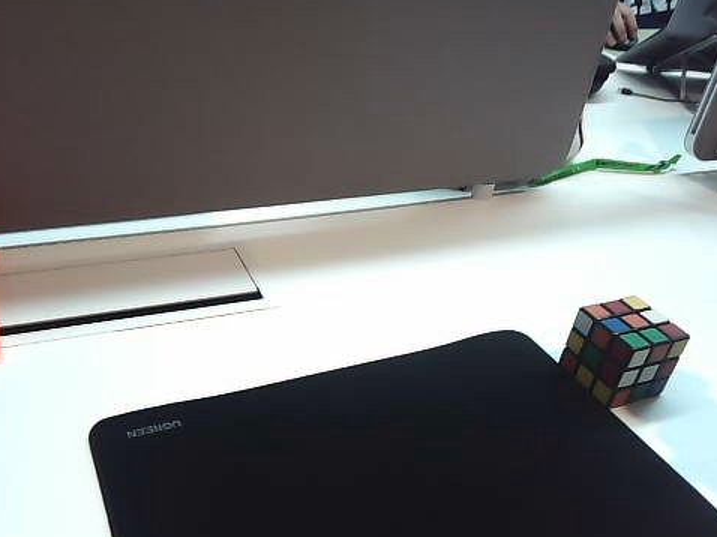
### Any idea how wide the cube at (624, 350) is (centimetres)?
About 8.1 centimetres, judging by the image.

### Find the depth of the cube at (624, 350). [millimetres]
It's 488 millimetres away.

